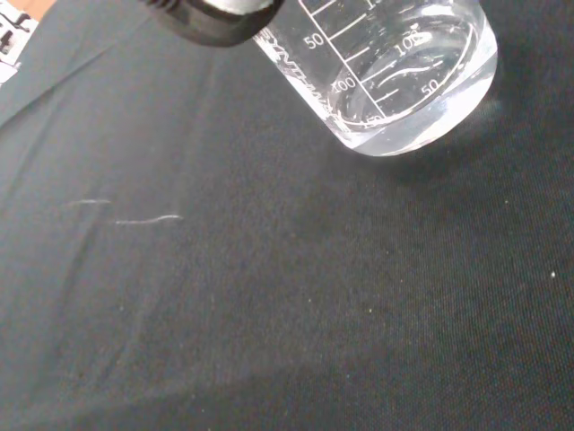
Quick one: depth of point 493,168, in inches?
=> It's about 6.5 in away.
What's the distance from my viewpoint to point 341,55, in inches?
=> Around 6.4 in.
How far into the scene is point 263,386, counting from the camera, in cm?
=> That's 17.3 cm.
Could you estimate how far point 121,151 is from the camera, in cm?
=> Somewhere near 35.5 cm.
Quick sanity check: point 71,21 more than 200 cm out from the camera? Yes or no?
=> No
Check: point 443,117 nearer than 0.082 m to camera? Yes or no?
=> No
